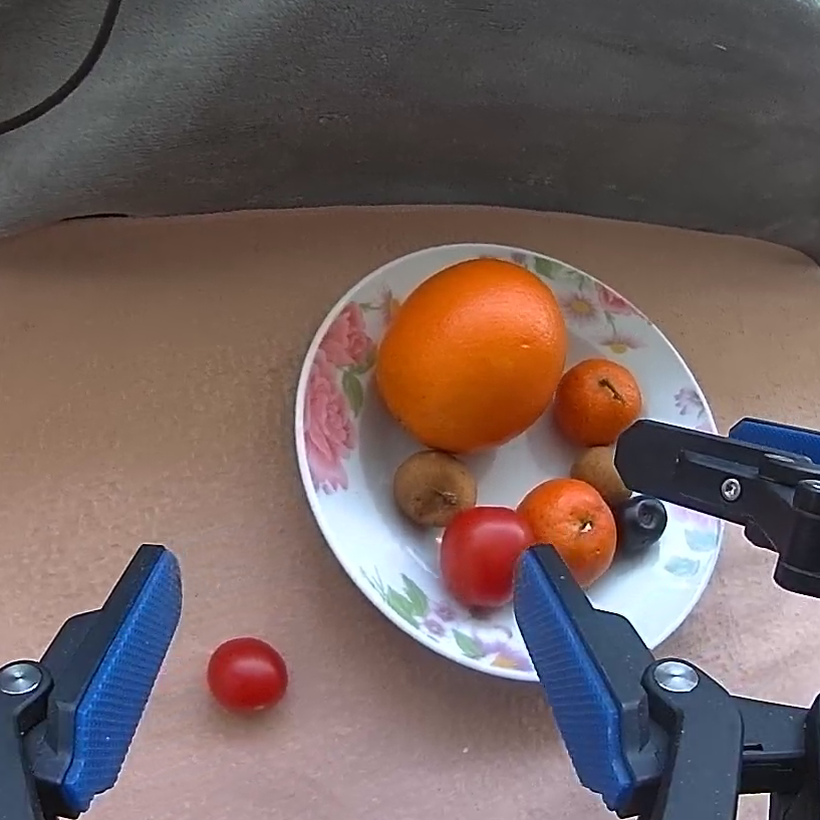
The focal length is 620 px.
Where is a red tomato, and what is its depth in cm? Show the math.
Position in the image: (485, 540)
Edges: (461, 600), (501, 507)
Apparent span = √((501 - 461)² + (600 - 507)²) = 101 px
Real span ≈ 3.3 cm
Depth = focal length × real span / apparent span = 620 × 3.3 / 101 = 20.3 cm
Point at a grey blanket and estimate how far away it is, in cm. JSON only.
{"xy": [378, 1], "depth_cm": 17.2}
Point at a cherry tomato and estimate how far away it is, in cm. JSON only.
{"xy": [245, 666], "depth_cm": 17.4}
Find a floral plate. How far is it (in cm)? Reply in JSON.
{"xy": [350, 445], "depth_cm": 21.7}
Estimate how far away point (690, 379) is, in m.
0.245
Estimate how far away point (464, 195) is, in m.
0.287
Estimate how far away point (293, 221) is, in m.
0.274
